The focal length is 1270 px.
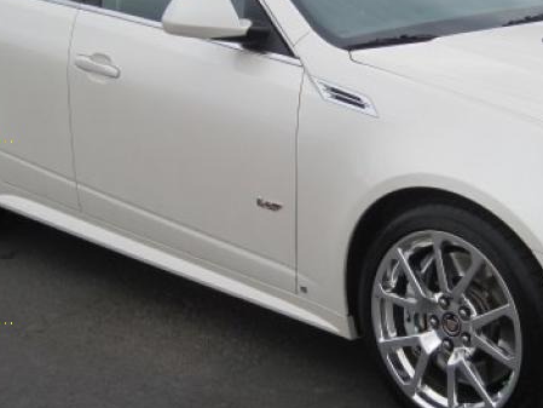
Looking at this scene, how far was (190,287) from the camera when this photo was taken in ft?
17.4

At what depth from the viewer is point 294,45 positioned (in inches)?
164

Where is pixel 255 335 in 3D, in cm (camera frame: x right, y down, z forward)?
(-6, 49, 477)

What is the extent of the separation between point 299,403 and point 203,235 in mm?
699

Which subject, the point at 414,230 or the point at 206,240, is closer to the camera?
the point at 414,230

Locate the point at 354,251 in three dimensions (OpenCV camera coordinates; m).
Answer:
(0.26, 0.15, 4.01)

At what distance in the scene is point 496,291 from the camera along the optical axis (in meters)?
3.65

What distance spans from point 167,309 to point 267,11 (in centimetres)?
136

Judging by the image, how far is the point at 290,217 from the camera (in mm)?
4131

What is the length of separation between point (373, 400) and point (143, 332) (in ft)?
3.44

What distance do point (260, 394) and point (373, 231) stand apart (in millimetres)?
716

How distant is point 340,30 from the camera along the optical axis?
422 centimetres

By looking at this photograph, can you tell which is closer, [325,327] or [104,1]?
[325,327]

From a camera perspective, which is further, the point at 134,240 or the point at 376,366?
the point at 134,240

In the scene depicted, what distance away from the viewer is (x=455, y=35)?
4.31 metres

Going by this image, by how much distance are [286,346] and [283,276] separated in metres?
0.51

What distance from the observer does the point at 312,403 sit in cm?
418

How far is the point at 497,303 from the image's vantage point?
3.66m

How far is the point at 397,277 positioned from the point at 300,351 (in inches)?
33.1

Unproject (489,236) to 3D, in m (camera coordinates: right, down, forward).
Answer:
(0.61, 0.09, 3.55)

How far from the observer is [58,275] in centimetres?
549
